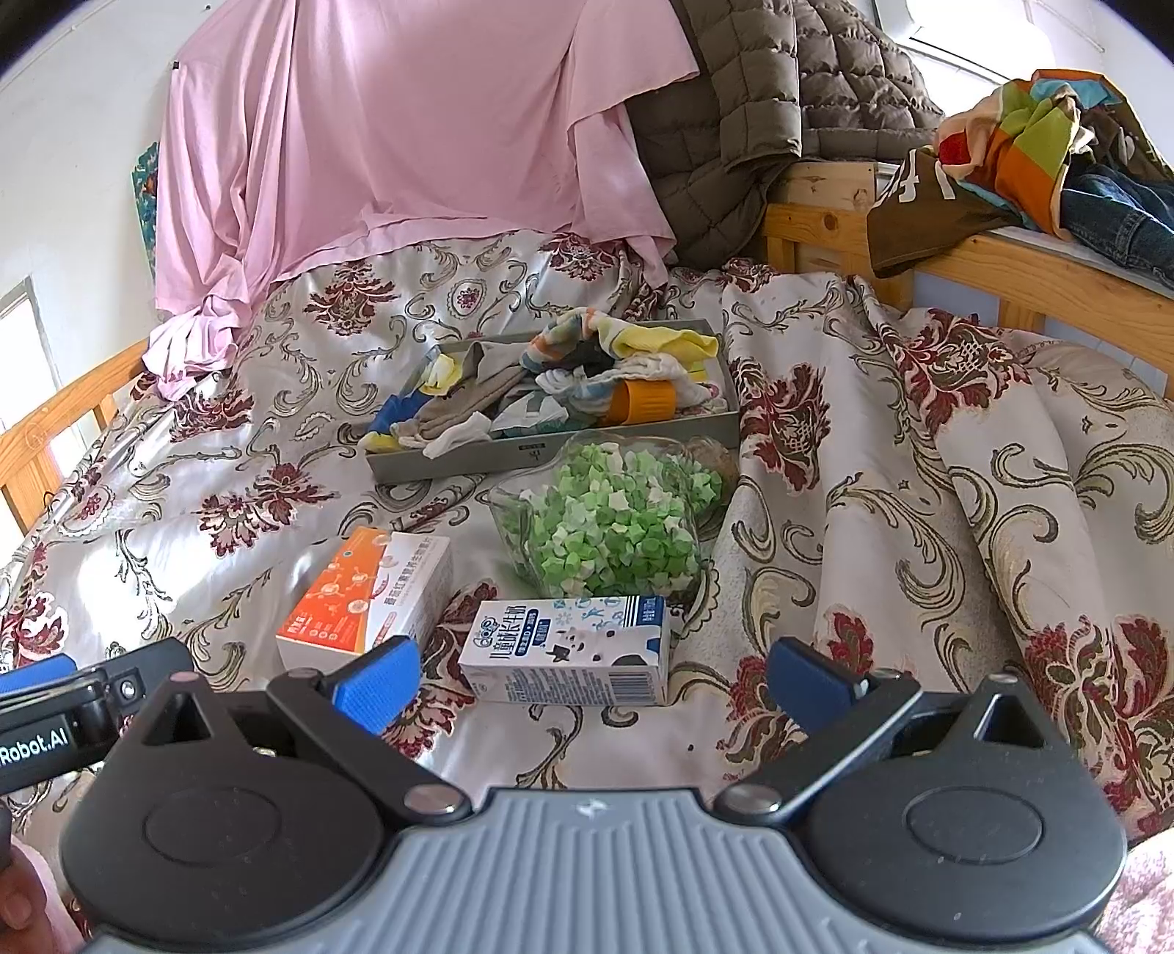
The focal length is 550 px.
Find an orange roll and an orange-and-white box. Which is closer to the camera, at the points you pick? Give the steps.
Orange roll: pixel (646, 401), depth ≈ 43.2 cm
Orange-and-white box: pixel (367, 599), depth ≈ 31.3 cm
Depths: 31.3 < 43.2
Answer: orange-and-white box
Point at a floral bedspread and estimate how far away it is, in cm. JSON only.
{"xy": [881, 478], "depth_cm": 31.7}
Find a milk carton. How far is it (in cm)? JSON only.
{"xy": [569, 650], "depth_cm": 28.2}
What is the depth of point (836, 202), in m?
0.60
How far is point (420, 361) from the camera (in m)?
0.68
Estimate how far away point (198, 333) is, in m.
0.76
